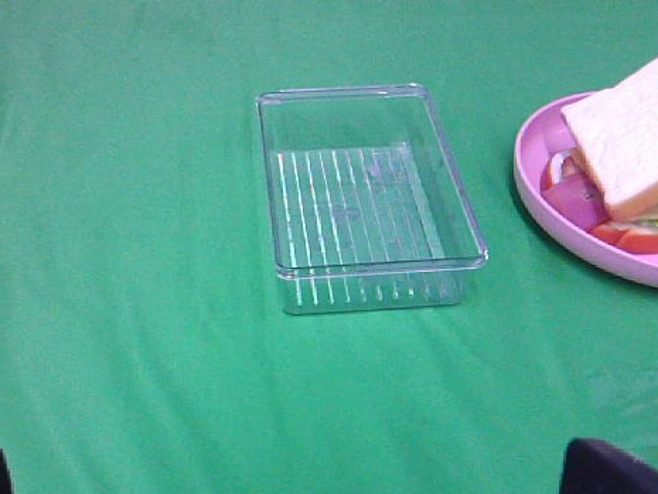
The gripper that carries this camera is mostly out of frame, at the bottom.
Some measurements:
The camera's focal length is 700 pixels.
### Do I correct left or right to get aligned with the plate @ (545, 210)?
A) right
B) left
A)

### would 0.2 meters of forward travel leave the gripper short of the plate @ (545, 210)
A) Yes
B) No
A)

